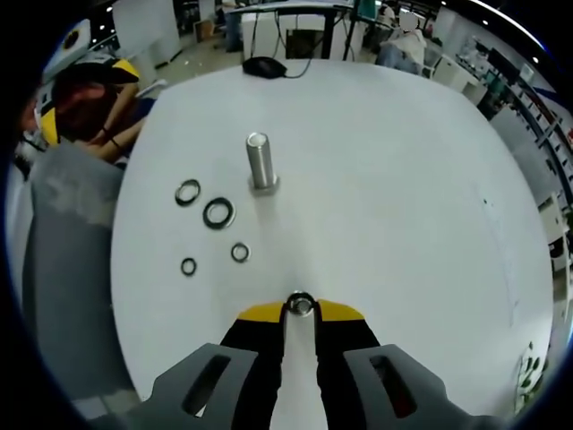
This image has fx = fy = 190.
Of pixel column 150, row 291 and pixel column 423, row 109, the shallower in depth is pixel column 150, row 291.
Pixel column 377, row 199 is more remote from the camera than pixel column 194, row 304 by 50 millimeters.
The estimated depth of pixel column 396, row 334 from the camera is 140 millimeters.
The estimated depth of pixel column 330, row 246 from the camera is 176 millimeters.
